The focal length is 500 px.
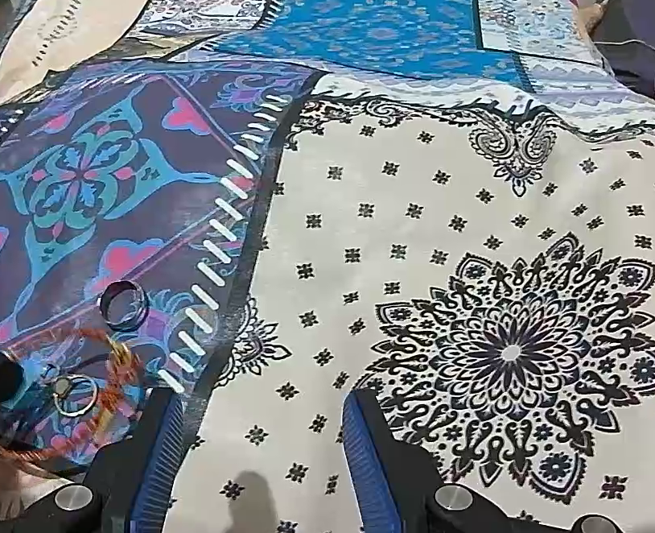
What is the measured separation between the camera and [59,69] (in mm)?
489

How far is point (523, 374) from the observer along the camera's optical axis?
139 millimetres

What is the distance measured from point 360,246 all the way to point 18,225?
0.18 meters

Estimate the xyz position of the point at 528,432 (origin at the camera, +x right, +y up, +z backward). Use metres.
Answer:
(0.056, -0.044, -0.122)

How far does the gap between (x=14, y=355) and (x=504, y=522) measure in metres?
0.20

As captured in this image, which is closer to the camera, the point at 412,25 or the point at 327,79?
the point at 327,79

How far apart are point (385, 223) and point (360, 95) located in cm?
8.7

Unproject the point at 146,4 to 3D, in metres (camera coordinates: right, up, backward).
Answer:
(-0.220, 0.339, -0.542)

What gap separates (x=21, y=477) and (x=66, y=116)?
0.22m

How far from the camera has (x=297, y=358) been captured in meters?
0.19

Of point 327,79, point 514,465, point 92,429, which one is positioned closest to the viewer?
point 514,465

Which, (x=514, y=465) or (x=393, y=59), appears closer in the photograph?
(x=514, y=465)

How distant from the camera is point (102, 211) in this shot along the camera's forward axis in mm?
222

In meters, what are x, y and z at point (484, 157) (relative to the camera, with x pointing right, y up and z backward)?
(0.072, 0.049, -0.215)

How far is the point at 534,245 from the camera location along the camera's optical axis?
18.4 centimetres

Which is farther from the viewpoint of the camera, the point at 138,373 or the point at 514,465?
the point at 138,373

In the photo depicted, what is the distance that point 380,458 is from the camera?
0.301 feet

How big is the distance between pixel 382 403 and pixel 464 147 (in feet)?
0.41

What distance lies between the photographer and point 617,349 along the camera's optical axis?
123 millimetres

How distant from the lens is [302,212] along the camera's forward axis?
0.700ft

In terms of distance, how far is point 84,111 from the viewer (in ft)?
0.88

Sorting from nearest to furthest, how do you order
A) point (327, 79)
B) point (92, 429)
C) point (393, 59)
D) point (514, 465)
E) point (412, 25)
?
point (514, 465)
point (92, 429)
point (327, 79)
point (393, 59)
point (412, 25)

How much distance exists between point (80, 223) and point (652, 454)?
0.25m
